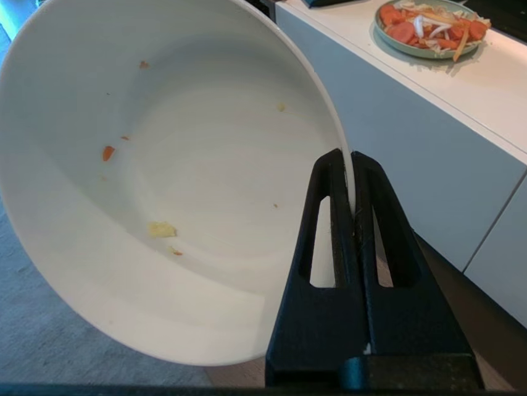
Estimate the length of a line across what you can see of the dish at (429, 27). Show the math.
Real size ≈ 18.9 cm
Edges: (375, 17), (482, 38)
Size in pixels = sqrt((482 - 375)^2 + (38 - 17)^2) = 109 px
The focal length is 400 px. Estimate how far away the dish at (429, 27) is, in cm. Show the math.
Distance = focal length * real size / size in pixels = 400 * 18.9 / 109 = 69.4 cm
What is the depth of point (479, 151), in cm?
57.7
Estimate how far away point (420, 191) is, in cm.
73.0
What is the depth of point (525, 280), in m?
0.626
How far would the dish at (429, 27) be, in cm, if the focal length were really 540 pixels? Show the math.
Distance = focal length * real size / size in pixels = 540 * 18.9 / 109 = 93.6 cm
